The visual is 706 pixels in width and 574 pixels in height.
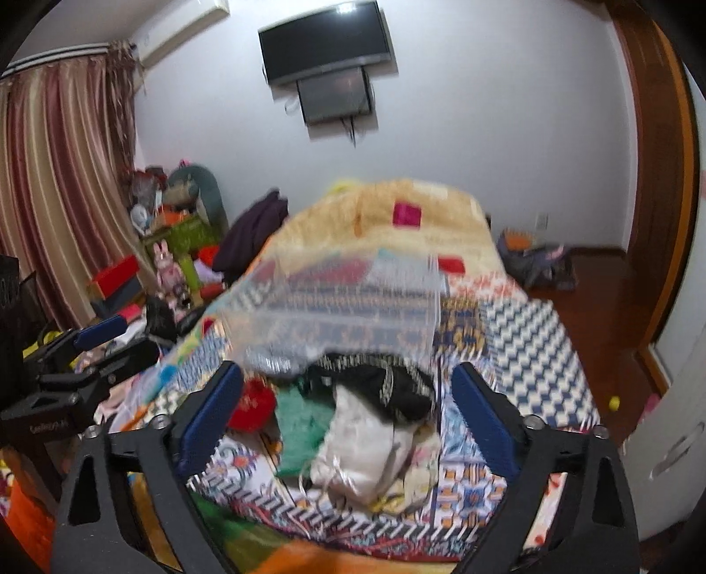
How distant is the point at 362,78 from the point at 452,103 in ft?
1.712

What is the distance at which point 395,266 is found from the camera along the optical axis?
56.5cm

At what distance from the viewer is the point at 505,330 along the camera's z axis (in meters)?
0.319

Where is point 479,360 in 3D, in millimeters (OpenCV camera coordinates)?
(159, 79, 288)

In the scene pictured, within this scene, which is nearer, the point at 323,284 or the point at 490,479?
the point at 490,479

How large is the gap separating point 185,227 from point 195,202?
0.229m

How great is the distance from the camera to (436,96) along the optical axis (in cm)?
118.0

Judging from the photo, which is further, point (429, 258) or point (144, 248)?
point (144, 248)

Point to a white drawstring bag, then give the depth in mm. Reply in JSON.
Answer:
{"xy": [362, 451], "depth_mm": 163}

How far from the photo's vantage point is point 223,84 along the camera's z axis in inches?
51.18

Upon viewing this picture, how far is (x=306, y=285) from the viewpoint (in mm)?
473

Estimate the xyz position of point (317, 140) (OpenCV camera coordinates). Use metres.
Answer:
(-0.163, -0.920, 1.465)

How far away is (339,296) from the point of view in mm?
437

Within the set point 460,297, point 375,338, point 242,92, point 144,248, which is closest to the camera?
point 375,338

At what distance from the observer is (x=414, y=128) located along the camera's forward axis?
131.8cm

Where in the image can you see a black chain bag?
(388, 384)

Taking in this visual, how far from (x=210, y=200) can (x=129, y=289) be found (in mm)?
910

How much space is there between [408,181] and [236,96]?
4.571 ft

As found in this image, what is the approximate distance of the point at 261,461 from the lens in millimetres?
212
